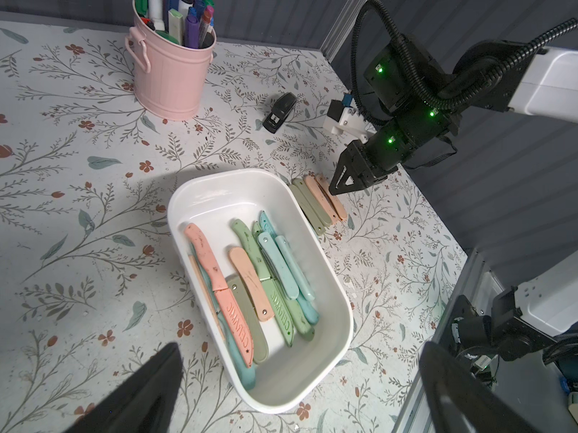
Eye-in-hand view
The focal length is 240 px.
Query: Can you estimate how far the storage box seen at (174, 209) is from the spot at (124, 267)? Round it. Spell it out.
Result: Eight centimetres
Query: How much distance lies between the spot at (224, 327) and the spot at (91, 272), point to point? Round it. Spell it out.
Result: Fifteen centimetres
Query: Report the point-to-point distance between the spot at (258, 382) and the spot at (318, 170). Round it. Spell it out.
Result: Thirty-six centimetres
